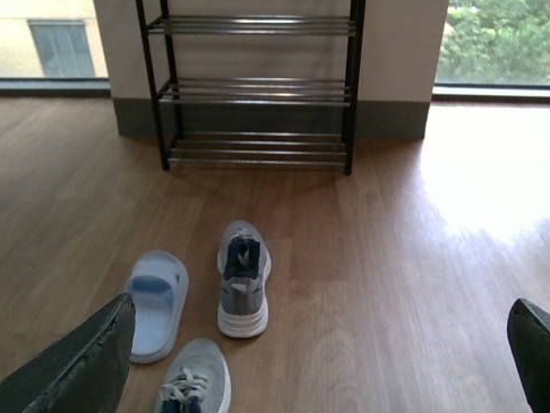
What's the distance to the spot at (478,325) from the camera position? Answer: About 753 millimeters.
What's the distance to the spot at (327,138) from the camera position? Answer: About 1389 millimeters.
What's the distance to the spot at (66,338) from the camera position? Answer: About 83 millimeters.
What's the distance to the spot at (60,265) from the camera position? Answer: About 885 millimeters.
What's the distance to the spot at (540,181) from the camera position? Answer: About 1173 millimeters.
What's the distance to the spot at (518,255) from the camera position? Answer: About 909 millimeters.
